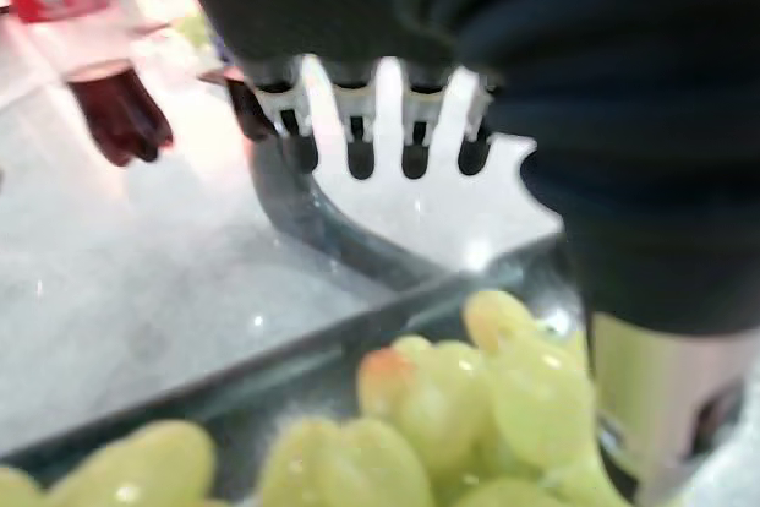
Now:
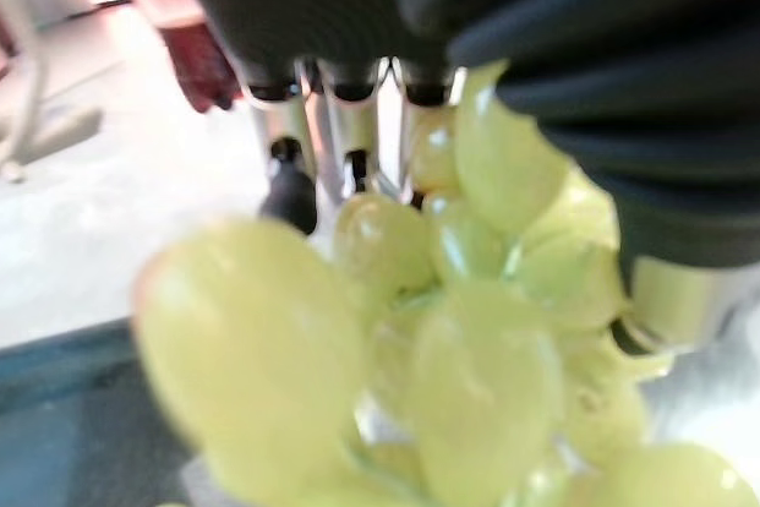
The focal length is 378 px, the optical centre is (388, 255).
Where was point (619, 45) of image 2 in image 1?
on the gripper
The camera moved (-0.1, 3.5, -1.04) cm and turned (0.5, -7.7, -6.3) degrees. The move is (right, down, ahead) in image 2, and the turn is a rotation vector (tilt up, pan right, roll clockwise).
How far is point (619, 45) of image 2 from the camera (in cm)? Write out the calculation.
Same point in image 1: it moves with the camera, so can't triangulate
Depth ≈ 4.3 cm
